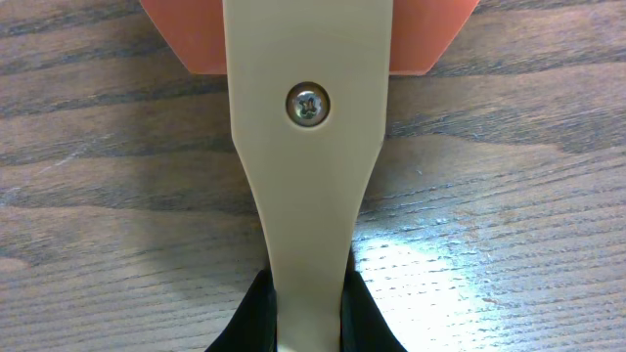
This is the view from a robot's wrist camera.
the spot at pixel [133, 82] depth value = 3.3 in
depth at the spot at pixel [595, 191] = 3.5 in
est. distance the spot at pixel [290, 270] to the spot at pixel [292, 298] = 0.3 in
the spot at pixel [133, 82] to the spot at pixel [316, 198] straight line = 2.4 in
the spot at pixel [503, 87] depth value = 3.3 in
the spot at pixel [290, 270] depth estimate = 3.0 in
the spot at pixel [292, 298] depth estimate = 3.1 in
the spot at pixel [595, 191] distance from the spot at pixel [503, 87] = 1.6 in
